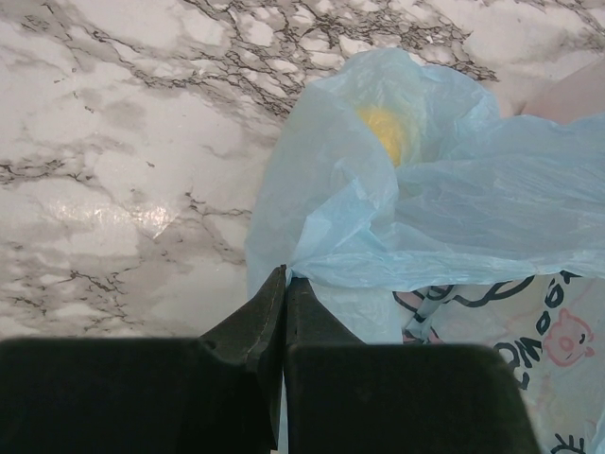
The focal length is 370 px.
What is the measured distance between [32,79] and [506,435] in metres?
0.314

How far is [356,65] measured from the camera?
277mm

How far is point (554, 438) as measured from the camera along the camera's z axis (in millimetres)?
230

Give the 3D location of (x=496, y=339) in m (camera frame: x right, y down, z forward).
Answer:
(0.144, 0.081, 0.275)

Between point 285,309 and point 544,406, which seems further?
point 544,406

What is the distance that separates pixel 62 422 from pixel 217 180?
0.859ft

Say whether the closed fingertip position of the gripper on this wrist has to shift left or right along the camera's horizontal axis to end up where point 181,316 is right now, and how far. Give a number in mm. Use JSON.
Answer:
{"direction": "left", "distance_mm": 82}

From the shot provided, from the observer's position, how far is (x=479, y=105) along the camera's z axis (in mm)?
277

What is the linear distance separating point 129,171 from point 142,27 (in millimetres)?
108

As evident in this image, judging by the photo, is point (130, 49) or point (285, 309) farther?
point (130, 49)

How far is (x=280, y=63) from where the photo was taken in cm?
30.4

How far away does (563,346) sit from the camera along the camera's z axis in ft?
0.786

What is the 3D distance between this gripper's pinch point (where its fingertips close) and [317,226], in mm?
24

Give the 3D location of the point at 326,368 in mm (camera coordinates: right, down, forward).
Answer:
(2, 12, 31)

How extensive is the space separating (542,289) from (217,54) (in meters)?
0.296

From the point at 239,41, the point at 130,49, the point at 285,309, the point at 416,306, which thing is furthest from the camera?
the point at 416,306

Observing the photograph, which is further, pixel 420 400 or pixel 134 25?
pixel 134 25

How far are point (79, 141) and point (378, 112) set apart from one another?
211 millimetres

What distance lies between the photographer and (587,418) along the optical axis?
0.219 metres

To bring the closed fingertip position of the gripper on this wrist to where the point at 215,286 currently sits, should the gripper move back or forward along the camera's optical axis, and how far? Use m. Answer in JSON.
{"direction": "forward", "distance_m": 0.126}

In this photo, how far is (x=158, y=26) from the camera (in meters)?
0.273

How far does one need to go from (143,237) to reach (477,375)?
0.263 m

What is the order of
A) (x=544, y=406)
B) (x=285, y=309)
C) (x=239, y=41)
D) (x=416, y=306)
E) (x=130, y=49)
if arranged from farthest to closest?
(x=416, y=306), (x=239, y=41), (x=130, y=49), (x=544, y=406), (x=285, y=309)

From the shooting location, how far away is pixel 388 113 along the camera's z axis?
0.273m

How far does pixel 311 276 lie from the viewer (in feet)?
0.484

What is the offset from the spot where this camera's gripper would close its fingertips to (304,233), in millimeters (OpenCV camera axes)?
(6, -18, 1)

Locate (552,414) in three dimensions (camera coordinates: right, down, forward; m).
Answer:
(0.159, 0.118, 0.235)
